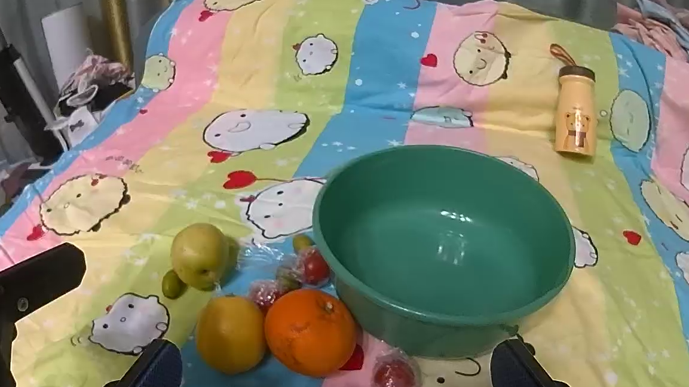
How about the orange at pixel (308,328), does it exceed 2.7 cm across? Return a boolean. true
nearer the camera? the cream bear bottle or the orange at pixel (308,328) The nearer one is the orange.
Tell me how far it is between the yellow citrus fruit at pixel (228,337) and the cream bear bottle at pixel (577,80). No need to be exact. ~57 cm
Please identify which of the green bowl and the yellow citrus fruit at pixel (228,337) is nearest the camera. Looks like the yellow citrus fruit.
